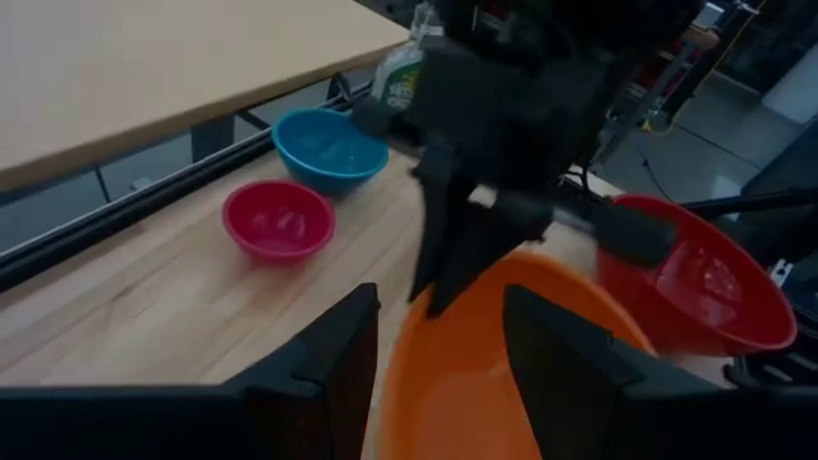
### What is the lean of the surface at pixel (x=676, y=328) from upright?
Roughly 14°

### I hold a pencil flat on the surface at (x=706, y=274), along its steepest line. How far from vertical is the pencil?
Roughly 43°

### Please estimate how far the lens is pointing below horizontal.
Roughly 43°

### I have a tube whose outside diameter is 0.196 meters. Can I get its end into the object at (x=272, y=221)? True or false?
False

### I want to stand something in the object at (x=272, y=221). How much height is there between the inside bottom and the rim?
Roughly 0.051 meters

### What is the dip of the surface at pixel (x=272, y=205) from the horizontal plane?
Roughly 48°

